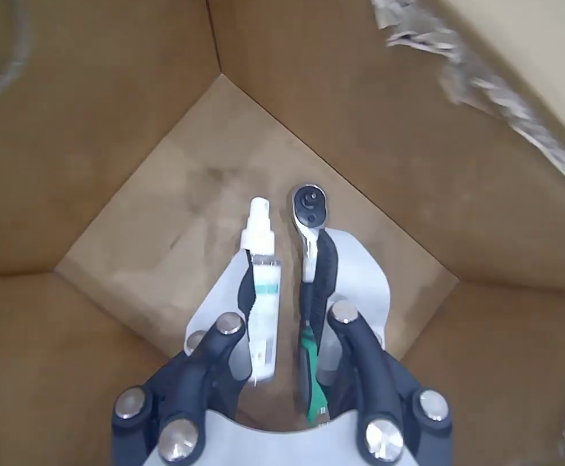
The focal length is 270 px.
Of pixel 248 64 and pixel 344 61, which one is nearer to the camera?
pixel 344 61

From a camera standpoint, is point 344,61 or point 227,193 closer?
point 344,61

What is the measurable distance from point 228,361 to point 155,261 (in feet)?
0.581

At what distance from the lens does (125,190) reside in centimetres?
23.3

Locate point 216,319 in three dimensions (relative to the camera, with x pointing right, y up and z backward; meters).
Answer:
(-0.022, -0.029, -0.091)

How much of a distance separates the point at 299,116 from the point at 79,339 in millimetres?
222

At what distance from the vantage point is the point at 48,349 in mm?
166

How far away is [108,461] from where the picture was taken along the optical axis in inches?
5.25

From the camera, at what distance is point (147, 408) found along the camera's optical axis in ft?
0.225

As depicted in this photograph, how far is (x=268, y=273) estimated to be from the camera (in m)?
0.209

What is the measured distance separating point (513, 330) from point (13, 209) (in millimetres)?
320

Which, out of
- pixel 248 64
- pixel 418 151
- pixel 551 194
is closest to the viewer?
pixel 551 194

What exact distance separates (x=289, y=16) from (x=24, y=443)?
0.231 metres

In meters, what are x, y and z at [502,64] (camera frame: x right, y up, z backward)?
(0.079, 0.061, -0.091)

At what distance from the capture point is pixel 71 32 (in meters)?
0.114

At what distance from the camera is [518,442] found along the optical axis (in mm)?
131

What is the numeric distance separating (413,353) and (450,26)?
0.244m

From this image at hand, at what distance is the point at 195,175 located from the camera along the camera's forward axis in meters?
0.238

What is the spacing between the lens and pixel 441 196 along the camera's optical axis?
0.560 feet

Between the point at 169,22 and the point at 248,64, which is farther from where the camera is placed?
the point at 248,64

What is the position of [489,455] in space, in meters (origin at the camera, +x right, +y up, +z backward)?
(0.115, -0.125, -0.140)

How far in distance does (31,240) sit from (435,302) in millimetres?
320

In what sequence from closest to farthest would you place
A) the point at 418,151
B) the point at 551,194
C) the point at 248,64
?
the point at 551,194 → the point at 418,151 → the point at 248,64
